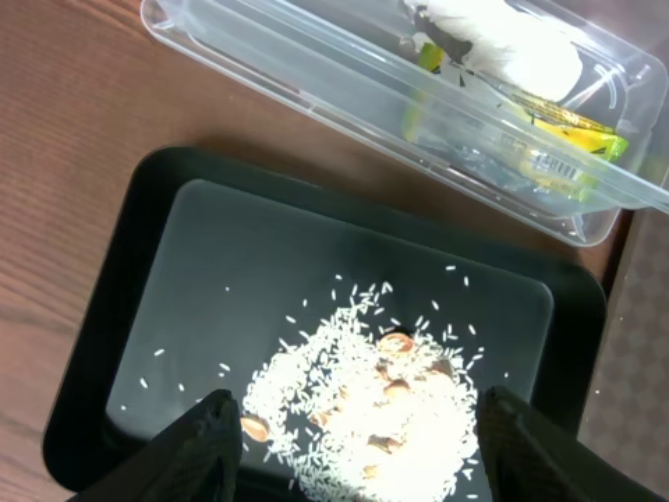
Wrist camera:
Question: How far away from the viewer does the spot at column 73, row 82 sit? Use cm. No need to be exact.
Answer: 29 centimeters.

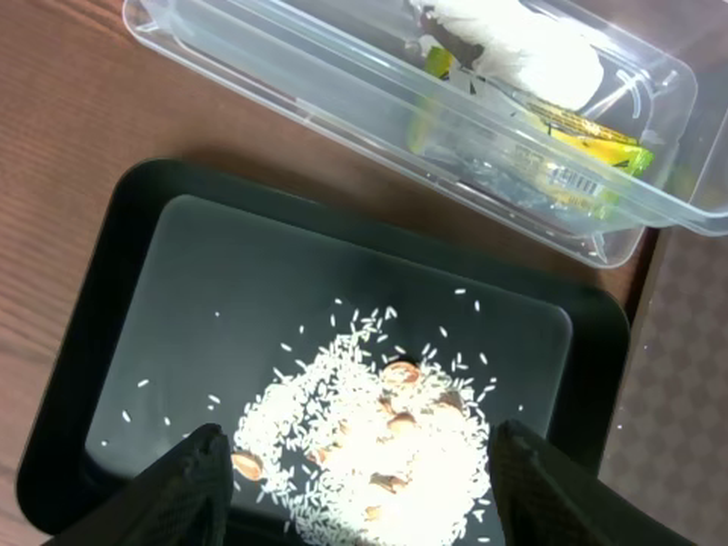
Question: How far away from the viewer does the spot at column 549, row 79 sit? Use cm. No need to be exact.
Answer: 27 centimeters.

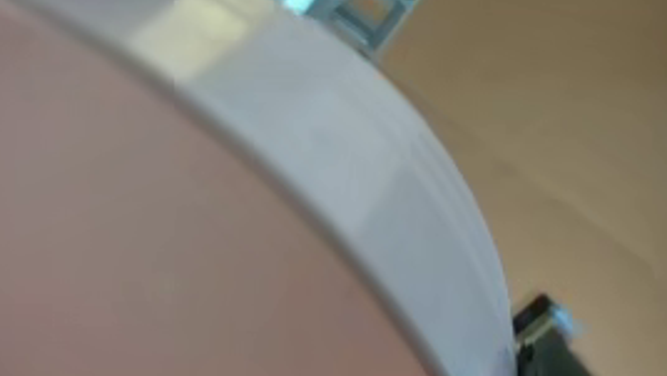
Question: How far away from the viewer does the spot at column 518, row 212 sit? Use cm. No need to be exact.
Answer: 112 centimeters.

